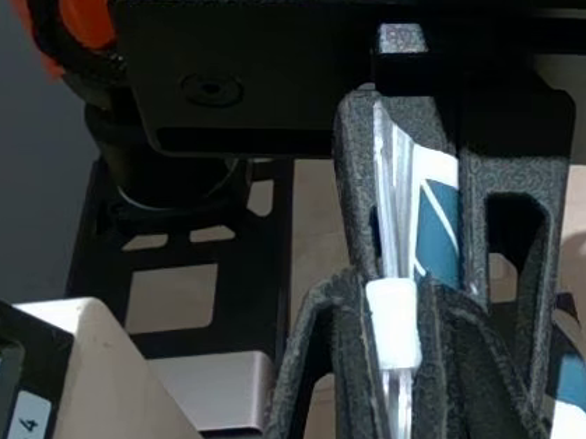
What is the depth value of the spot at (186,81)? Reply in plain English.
The picture puts the spot at (186,81) at a depth of 18.3 cm.
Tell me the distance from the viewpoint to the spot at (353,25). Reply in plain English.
The distance from the camera to the spot at (353,25) is 16.9 cm.
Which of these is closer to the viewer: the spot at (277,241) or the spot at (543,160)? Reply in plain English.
Comparing the spot at (277,241) and the spot at (543,160), the smaller distance from the camera belongs to the spot at (543,160).
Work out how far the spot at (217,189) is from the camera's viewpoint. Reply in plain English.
Looking through the camera, the spot at (217,189) is about 61.4 cm away.
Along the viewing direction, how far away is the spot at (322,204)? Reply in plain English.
The picture puts the spot at (322,204) at a depth of 62.0 cm.
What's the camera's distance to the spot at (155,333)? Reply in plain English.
The range from the camera to the spot at (155,333) is 56.2 cm.
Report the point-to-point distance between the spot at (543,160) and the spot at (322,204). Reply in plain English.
The actual distance between the spot at (543,160) and the spot at (322,204) is close to 46.8 cm.
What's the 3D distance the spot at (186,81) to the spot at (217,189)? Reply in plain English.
The segment joining the spot at (186,81) and the spot at (217,189) has a length of 43.1 cm.
